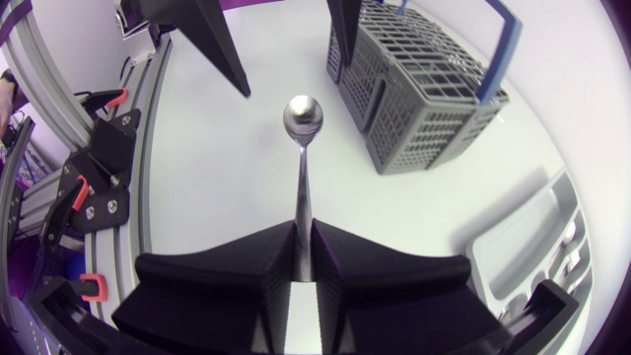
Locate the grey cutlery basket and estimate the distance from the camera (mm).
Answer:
(424, 94), 141 mm

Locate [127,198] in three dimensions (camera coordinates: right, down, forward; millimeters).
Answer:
(-178, 32, 169)

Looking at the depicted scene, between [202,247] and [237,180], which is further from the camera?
[237,180]

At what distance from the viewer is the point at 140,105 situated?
242mm

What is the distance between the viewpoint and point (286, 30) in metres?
0.421

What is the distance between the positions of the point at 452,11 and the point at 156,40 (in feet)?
2.971

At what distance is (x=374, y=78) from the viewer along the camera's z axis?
8.28 inches

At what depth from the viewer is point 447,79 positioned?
154mm

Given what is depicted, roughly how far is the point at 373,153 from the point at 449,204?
0.115 m

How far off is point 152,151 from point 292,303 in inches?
9.90

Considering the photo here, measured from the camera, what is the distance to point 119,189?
170 mm

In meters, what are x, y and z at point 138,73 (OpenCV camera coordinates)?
(-0.291, -0.161, 0.283)

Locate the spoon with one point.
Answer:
[303, 148]

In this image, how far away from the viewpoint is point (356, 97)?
26.2 cm

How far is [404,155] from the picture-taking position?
209 mm

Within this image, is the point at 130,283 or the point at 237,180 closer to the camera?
the point at 130,283

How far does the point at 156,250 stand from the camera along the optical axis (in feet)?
0.607

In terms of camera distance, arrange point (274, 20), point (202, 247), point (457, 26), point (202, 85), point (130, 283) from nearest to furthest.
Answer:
point (130, 283), point (202, 247), point (202, 85), point (274, 20), point (457, 26)

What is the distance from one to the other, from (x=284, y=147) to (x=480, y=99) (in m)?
0.213
